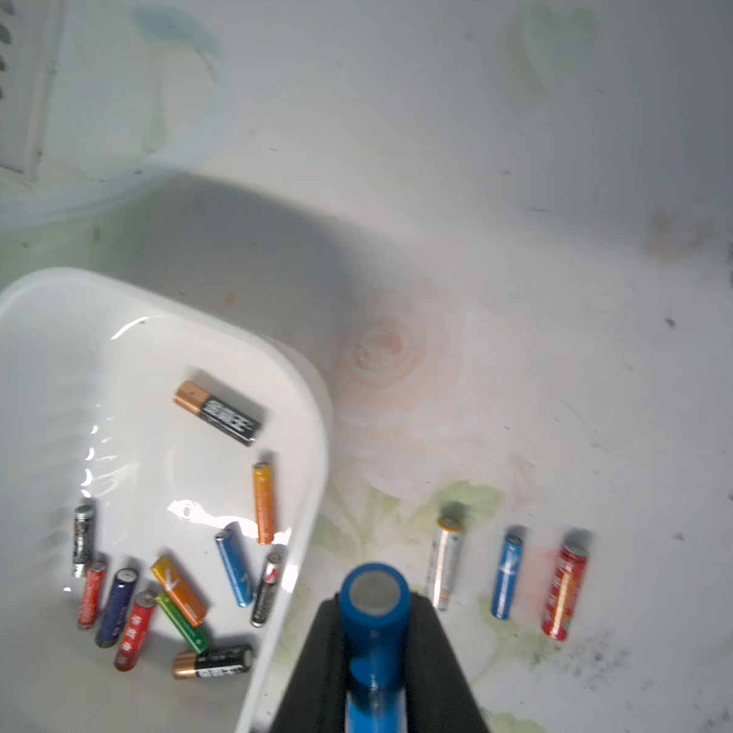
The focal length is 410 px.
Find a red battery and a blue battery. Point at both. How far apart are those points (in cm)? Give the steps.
Red battery: at (573, 556), depth: about 22.0 cm
Blue battery: at (512, 545), depth: about 22.6 cm
Offset across the image: about 3.0 cm
Depth offset = 22.6 - 22.0 = 0.6 cm
Total distance = sqrt(offset across the image^2 + depth offset^2) = sqrt(3.0^2 + 0.6^2) = 3.1 cm
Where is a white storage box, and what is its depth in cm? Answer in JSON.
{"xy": [88, 349], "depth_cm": 23.3}
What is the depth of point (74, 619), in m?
0.267
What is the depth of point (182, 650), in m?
0.266
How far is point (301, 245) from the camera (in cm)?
22.5
